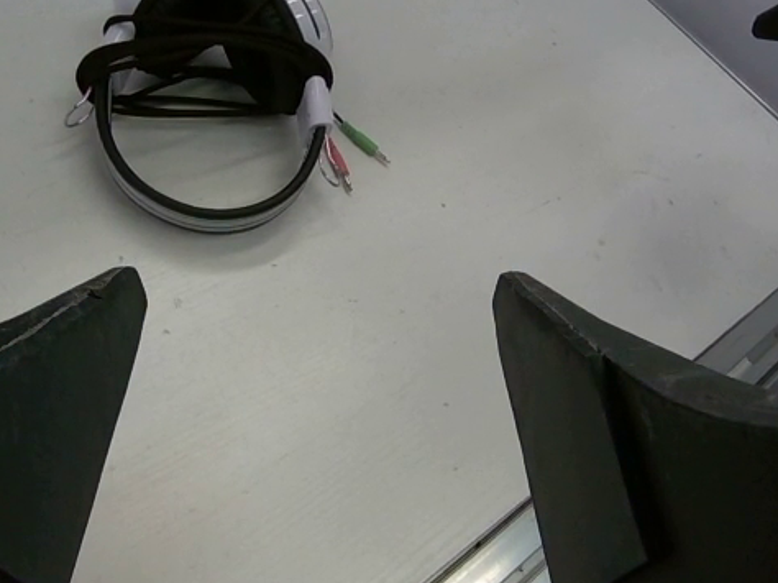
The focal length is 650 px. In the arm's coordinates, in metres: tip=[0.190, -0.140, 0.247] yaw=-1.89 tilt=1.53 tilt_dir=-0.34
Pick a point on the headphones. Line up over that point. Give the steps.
Headphones: at (199, 13)
Where the gripper would land: (203, 509)
Gap right in the image ≈ -0.049 m
Gap up in the image ≈ 0.283 m
Image right, in the arm's axes = (cos(yaw), sin(yaw)) = (cos(-1.89), sin(-1.89)) = (-0.314, -0.949)
Image up, in the arm's axes = (-sin(yaw), cos(yaw)) = (0.949, -0.314)
Move = gap right * image right + gap up * image up = -0.049 * (-0.314, -0.949) + 0.283 * (0.949, -0.314) = (0.284, -0.042) m
Target = tip + move = (0.190, -0.140) + (0.284, -0.042) = (0.474, -0.182) m
Length of the move = sqrt(0.284^2 + (-0.042)^2) = 0.287 m
Lined up before moving (within 0.02 m)? 0.287 >= 0.02, so no
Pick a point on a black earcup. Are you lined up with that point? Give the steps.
Black earcup: at (273, 82)
Where the gripper would land: (203, 509)
Gap right in the image ≈ 0.006 m
Gap up in the image ≈ 0.255 m
Image right, in the arm's axes = (cos(yaw), sin(yaw)) = (cos(-1.89), sin(-1.89)) = (-0.314, -0.949)
Image up, in the arm's axes = (-sin(yaw), cos(yaw)) = (0.949, -0.314)
Move = gap right * image right + gap up * image up = 0.006 * (-0.314, -0.949) + 0.255 * (0.949, -0.314) = (0.240, -0.086) m
Target = tip + move = (0.190, -0.140) + (0.240, -0.086) = (0.430, -0.226) m
Length of the move = sqrt(0.240^2 + (-0.086)^2) = 0.255 m
Lined up (within 0.02 m)? 0.255 >= 0.02, so no
